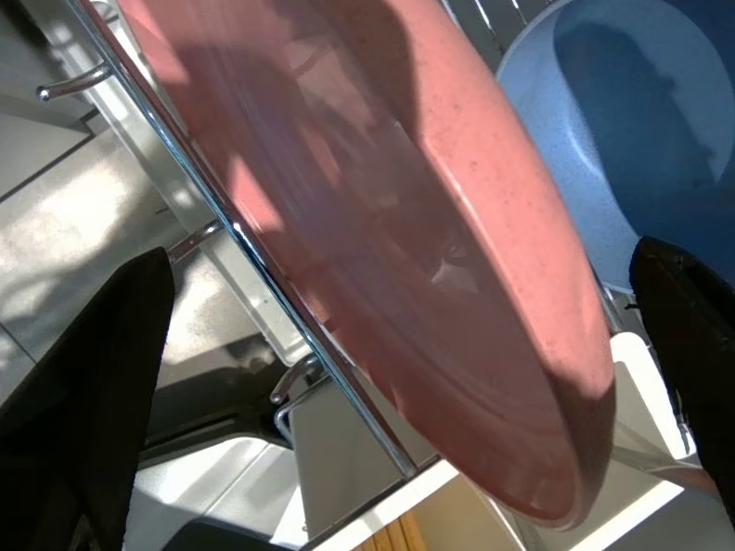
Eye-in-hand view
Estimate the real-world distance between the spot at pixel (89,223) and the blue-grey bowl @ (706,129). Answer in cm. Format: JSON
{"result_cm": 67.3}
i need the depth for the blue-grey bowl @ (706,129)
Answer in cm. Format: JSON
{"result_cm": 21.5}
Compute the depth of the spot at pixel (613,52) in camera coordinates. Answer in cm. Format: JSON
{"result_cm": 22.5}
